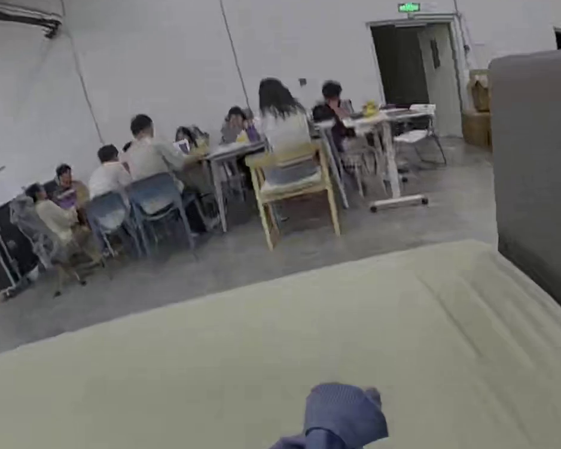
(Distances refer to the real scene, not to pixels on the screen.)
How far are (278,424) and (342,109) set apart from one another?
3.594 m

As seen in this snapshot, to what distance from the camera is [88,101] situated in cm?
523.3

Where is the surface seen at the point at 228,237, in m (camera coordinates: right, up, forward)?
(-0.478, -0.115, 3.154)

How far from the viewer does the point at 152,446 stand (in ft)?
1.624

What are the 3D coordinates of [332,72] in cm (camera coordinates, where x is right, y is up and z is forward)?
(75.2, 244.8, 512.7)

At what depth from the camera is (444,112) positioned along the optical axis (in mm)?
5772

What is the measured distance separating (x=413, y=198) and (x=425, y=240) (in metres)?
0.722

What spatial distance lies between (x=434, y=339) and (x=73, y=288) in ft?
12.454

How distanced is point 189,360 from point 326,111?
3446mm

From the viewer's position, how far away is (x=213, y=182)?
3441 mm

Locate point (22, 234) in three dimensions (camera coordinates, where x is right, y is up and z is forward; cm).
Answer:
(-406.0, 10.0, 446.8)

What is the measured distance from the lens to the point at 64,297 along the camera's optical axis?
316.0cm

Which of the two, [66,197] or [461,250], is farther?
[66,197]

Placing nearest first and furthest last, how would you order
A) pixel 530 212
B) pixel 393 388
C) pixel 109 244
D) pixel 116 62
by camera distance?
pixel 393 388, pixel 530 212, pixel 109 244, pixel 116 62

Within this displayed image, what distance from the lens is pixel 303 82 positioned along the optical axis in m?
5.187

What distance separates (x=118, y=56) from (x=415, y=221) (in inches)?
210.29

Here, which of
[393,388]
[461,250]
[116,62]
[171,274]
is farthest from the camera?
[116,62]

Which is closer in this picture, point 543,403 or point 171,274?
point 543,403

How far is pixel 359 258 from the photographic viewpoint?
2.062 meters

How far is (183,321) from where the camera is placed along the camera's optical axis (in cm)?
89.6

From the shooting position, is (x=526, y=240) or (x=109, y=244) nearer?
(x=526, y=240)

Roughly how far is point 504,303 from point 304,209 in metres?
2.805

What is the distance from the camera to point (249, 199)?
4110 mm
